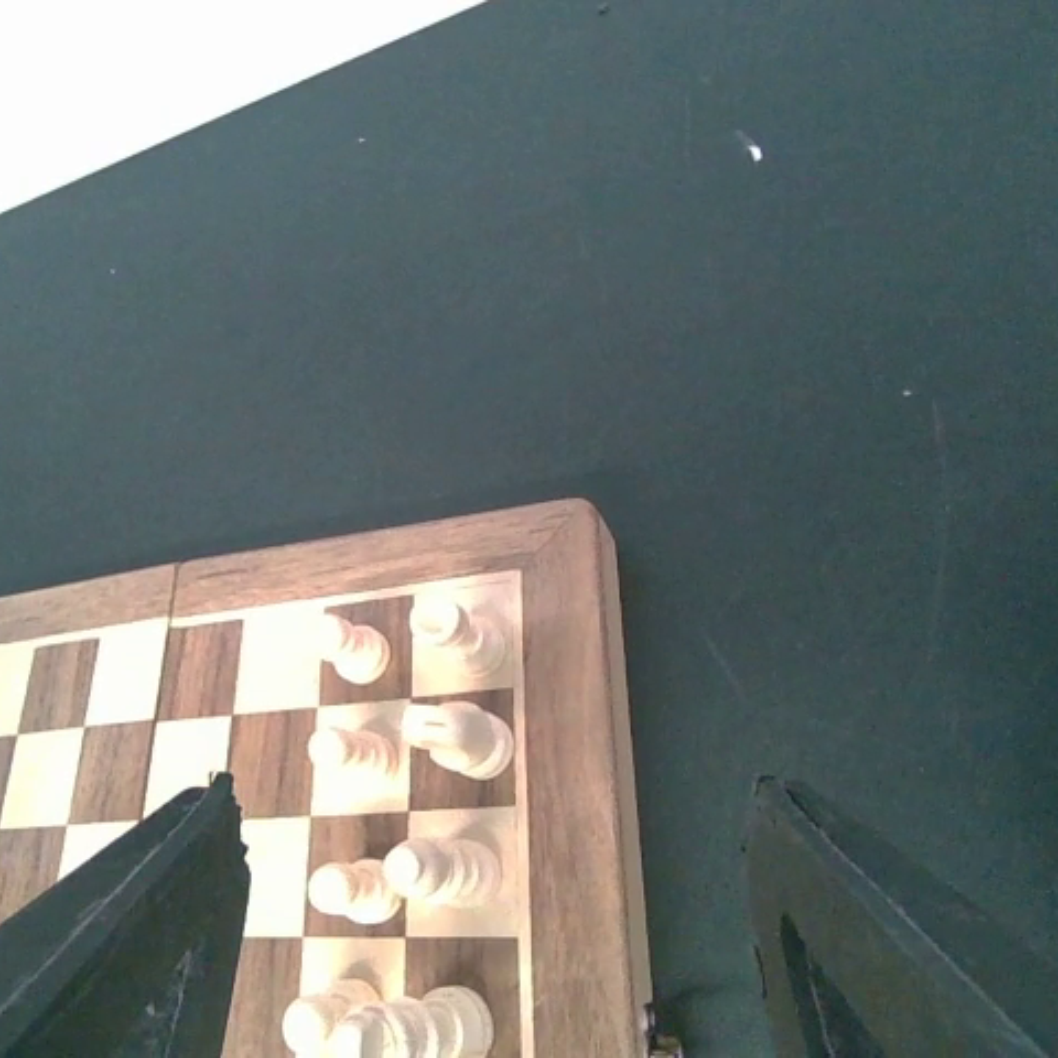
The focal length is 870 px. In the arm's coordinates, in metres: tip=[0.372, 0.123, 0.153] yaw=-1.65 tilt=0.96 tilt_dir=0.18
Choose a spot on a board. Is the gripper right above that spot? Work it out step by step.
Board: pixel (34, 721)
Spot straight below the gripper: (689, 901)
Offset right in the image: about -0.207 m
Offset up in the image: about 0.057 m
Image right, in the arm's axes = (cos(yaw), sin(yaw)) = (cos(-1.65), sin(-1.65)) = (-0.079, -0.997)
Image up, in the arm's axes = (-sin(yaw), cos(yaw)) = (0.997, -0.079)
Move = offset right * image right + offset up * image up = -0.207 * (-0.079, -0.997) + 0.057 * (0.997, -0.079) = (0.073, 0.202) m
Target = tip + move = (0.372, 0.123) + (0.073, 0.202) = (0.445, 0.325) m
Distance to move = sqrt(0.073^2 + 0.202^2) = 0.215 m
Lined up (within 0.02 m)? 0.215 >= 0.02, so no
